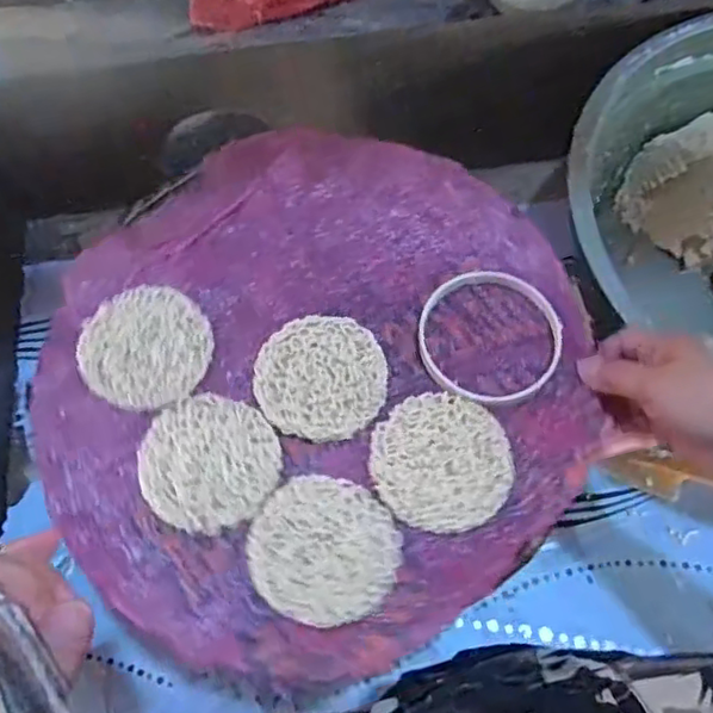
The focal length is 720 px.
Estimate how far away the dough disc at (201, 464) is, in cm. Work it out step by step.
Opposite edges: (136, 464), (283, 464)
Real size: about 8.5 cm
Size in pixels = 283 - 136 = 147 px
Distance from the camera = focal length * real size / size in pixels = 720 * 8.5 / 147 = 41.6 cm
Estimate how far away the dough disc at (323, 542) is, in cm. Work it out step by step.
Opposite edges: (245, 551), (402, 551)
Real size: about 8.7 cm
Size in pixels = 402 - 245 = 157 px
Distance from the camera = focal length * real size / size in pixels = 720 * 8.7 / 157 = 39.9 cm
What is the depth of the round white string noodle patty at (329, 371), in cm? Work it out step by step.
Opposite edges: (252, 379), (388, 379)
Real size: about 8.4 cm
Size in pixels = 388 - 252 = 136 px
Distance from the camera = focal length * real size / size in pixels = 720 * 8.4 / 136 = 44.5 cm
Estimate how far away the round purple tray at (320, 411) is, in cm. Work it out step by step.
Opposite edges: (29, 415), (607, 415)
Real size: about 35.7 cm
Size in pixels = 607 - 29 = 578 px
Distance from the camera = focal length * real size / size in pixels = 720 * 35.7 / 578 = 44.5 cm
